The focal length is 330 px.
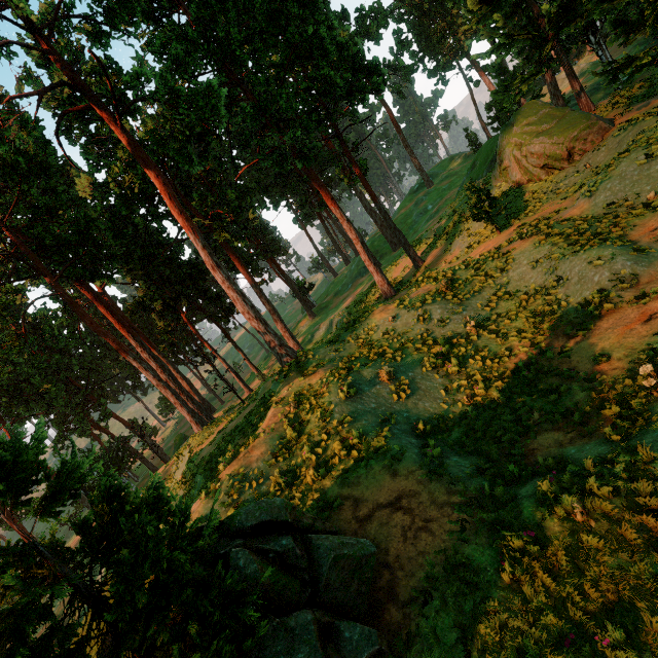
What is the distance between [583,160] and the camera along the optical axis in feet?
57.2

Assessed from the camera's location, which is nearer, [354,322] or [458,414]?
[458,414]

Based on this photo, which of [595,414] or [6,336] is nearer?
[595,414]

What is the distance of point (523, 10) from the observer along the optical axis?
19750 millimetres

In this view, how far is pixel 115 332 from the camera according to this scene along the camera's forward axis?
5344cm

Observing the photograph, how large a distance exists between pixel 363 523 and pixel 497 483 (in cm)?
330

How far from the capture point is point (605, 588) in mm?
4703

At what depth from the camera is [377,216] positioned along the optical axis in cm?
4350

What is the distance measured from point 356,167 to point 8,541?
26.4m

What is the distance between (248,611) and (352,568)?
108 inches

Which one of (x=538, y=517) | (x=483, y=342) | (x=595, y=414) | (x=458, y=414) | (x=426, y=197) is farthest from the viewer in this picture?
(x=426, y=197)

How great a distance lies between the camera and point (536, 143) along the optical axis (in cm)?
1892

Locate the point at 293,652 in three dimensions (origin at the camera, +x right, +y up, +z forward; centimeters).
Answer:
(-46, -424, 431)

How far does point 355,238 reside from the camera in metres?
23.3

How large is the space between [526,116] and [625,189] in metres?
9.90

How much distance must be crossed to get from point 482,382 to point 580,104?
21.3 meters

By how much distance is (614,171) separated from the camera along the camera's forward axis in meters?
14.0

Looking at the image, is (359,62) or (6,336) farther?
(359,62)

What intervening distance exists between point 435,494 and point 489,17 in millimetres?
26858

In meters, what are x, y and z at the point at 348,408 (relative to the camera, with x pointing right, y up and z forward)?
(0.68, -2.83, 11.70)

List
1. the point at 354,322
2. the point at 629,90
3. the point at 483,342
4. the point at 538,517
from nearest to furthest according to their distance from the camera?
the point at 538,517 → the point at 483,342 → the point at 354,322 → the point at 629,90

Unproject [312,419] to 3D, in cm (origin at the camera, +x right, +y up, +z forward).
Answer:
(-62, -334, 1208)

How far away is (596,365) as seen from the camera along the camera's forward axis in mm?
9195
